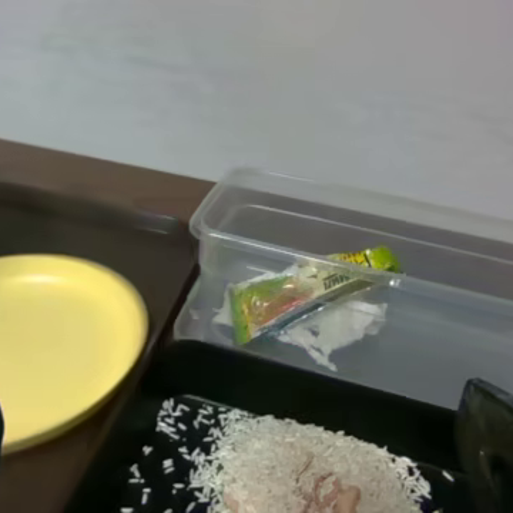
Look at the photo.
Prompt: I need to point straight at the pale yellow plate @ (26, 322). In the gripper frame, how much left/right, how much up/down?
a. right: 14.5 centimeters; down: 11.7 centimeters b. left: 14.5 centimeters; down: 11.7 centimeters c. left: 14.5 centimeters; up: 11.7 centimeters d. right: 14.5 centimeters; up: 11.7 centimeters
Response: b

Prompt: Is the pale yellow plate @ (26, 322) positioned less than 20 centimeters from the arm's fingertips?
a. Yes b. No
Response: b

